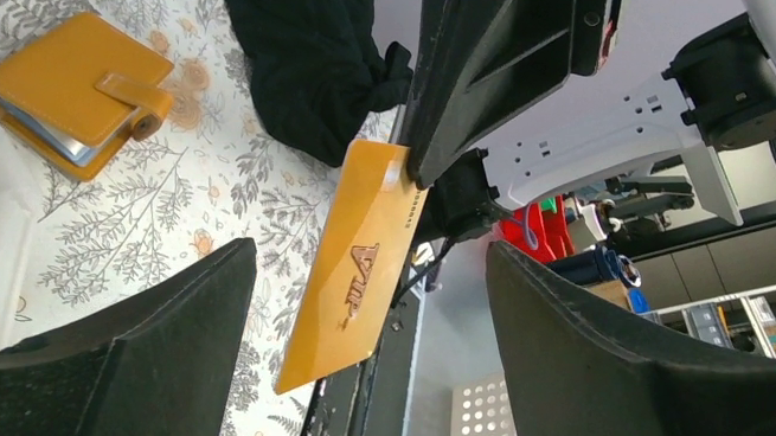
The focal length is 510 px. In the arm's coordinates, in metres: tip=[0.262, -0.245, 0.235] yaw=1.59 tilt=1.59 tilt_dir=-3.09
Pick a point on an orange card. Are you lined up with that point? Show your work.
Orange card: pixel (357, 267)
Spot straight below the gripper: (323, 264)
Gap right in the picture ≈ 0.014 m
Gap up in the picture ≈ 0.006 m
Picture right, in the arm's axes = (cos(yaw), sin(yaw)) = (cos(1.59), sin(1.59)) = (-0.019, 1.000)
Picture up, in the arm's axes = (-sin(yaw), cos(yaw)) = (-1.000, -0.019)
Move = gap right × picture right + gap up × picture up = 0.014 × (-0.019, 1.000) + 0.006 × (-1.000, -0.019) = (-0.006, 0.014) m
Target = tip + move = (0.262, -0.245) + (-0.006, 0.014) = (0.256, -0.231) m
Distance to move = √((-0.006)² + 0.014²) = 0.015 m
Lined up (within 0.02 m)? 0.015 < 0.02, so yes
